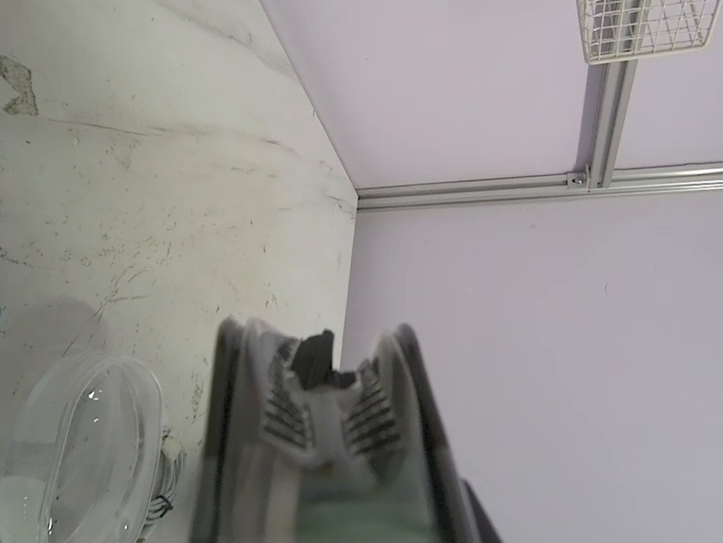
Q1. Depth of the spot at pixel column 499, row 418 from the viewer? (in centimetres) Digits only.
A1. 76.6

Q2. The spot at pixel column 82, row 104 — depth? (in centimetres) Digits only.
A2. 31.9

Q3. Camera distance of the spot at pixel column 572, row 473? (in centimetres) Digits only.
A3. 72.1

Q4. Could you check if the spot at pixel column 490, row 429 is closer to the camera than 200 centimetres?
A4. yep

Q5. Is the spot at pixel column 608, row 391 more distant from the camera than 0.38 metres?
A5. yep

